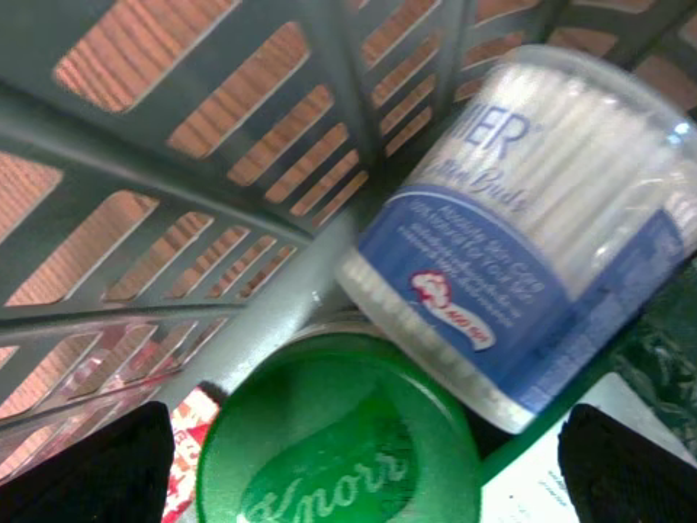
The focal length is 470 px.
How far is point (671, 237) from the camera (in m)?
0.11
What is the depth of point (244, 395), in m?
0.11
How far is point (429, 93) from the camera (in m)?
0.14
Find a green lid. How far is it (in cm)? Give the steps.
Pixel: (340, 445)
Opposite edges: (212, 428), (466, 428)
Span in pixels = 466 − 212 = 254 px
Physical span ≈ 5.7 cm
Distance = focal length × physical span ÷ span in pixels = 470 × 5.7 ÷ 254 = 10.5 cm
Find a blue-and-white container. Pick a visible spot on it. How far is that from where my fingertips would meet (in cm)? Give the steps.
Where the fingertips would meet: at (357, 429), depth ≈ 9.5 cm
Blue-and-white container: at (551, 211), depth ≈ 11.2 cm
Ahead = object depth − fingertip depth = 11.2 − 9.5 = 1.7 cm
Right of the fingertips ≈ 4.6 cm
Down from the fingertips ≈ -4.6 cm
Distance = √(ahead² + right² + down²) = √(1.7² + 4.6² + (-4.6)²) = 6.7 cm
